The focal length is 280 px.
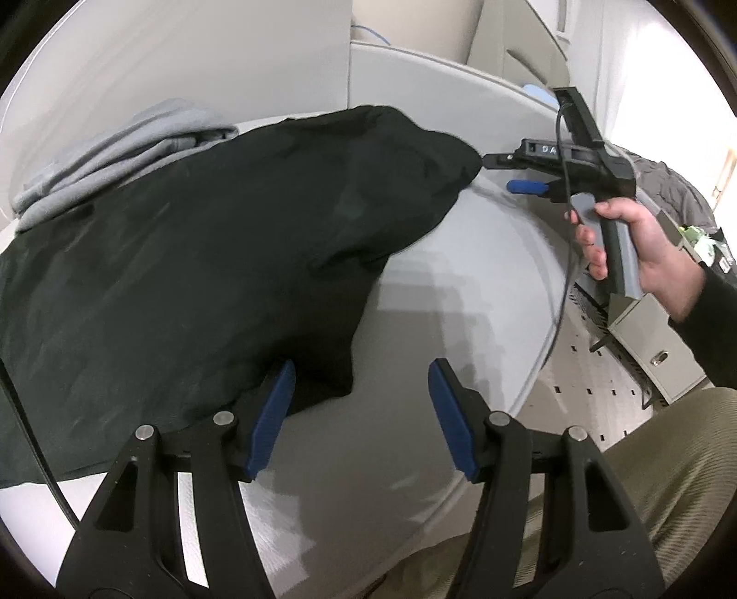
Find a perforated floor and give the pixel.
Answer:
(594, 387)

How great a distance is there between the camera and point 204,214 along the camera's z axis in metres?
0.178

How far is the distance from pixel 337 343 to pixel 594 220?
25.6 centimetres

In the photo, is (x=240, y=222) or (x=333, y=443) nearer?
(x=333, y=443)

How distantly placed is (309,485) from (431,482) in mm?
62

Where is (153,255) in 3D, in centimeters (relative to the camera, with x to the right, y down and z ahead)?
(-13.9, -2.8, 14.9)

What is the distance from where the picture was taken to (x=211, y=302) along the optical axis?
0.140 m

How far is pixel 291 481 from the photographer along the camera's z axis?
113mm

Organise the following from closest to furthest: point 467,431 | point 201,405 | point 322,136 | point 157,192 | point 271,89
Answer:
point 467,431 < point 201,405 < point 157,192 < point 322,136 < point 271,89

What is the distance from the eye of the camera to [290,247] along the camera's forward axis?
179 millimetres

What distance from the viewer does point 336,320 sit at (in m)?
0.165

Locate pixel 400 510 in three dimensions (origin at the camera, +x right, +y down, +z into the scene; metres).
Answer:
(0.018, 0.105, 0.110)

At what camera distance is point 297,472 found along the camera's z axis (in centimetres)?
11.7

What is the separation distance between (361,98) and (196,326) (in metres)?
0.591

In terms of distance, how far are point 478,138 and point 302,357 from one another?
0.478 m

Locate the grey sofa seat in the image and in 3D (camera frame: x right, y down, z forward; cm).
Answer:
(451,299), at (6.9, 0.2, 21.7)

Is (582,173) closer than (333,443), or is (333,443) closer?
(333,443)

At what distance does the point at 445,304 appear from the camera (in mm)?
212

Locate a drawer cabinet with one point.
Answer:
[654,341]

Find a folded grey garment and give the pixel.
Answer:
[115, 156]

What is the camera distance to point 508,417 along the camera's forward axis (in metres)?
0.073
